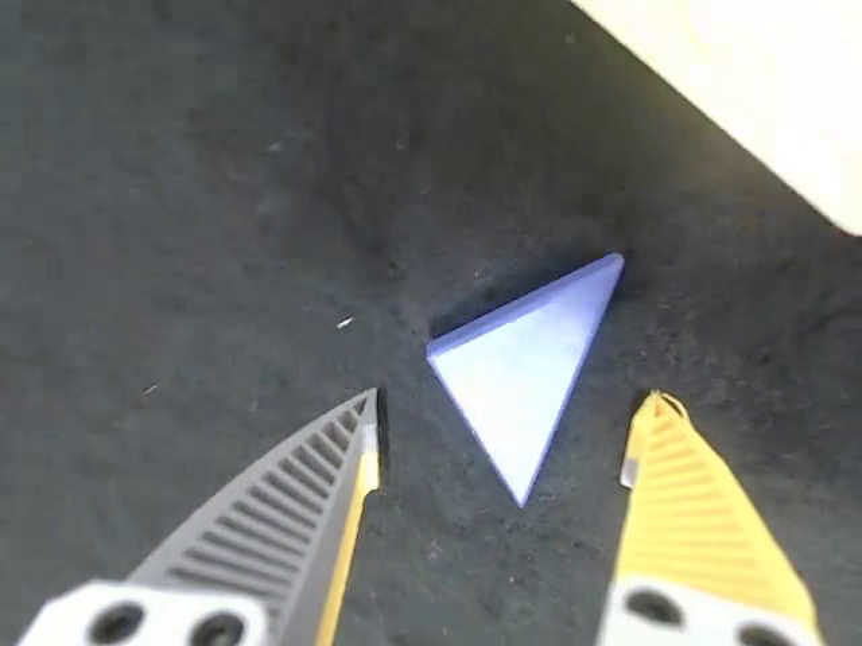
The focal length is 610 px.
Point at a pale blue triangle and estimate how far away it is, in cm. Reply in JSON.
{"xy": [528, 368], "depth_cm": 14.3}
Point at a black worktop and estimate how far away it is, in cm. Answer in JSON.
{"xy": [204, 202], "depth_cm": 14.7}
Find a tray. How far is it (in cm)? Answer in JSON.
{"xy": [754, 81], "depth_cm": 12.0}
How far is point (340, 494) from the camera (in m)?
0.102
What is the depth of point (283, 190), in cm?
14.3
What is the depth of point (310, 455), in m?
0.108
